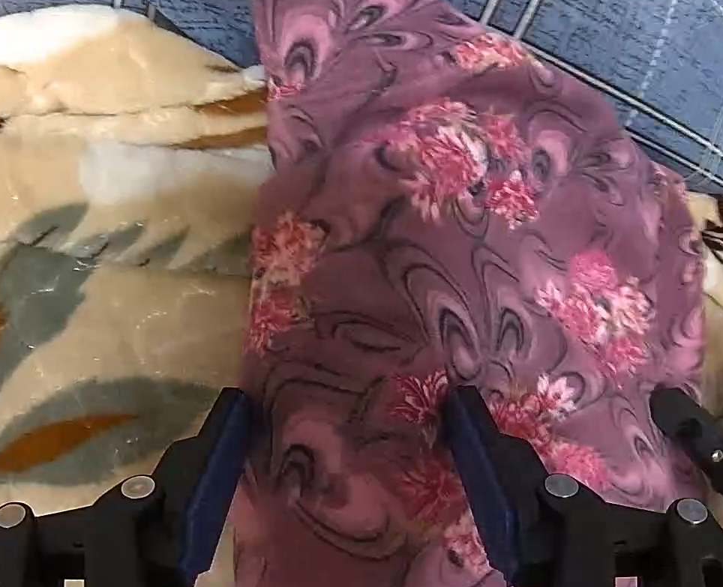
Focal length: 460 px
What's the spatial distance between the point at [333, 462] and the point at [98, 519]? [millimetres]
Just about 58 millimeters.
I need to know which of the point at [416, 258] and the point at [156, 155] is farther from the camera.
The farther one is the point at [156, 155].
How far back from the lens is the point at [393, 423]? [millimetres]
Roughly 110 millimeters from the viewpoint.
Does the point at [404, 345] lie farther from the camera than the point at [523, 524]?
Yes.
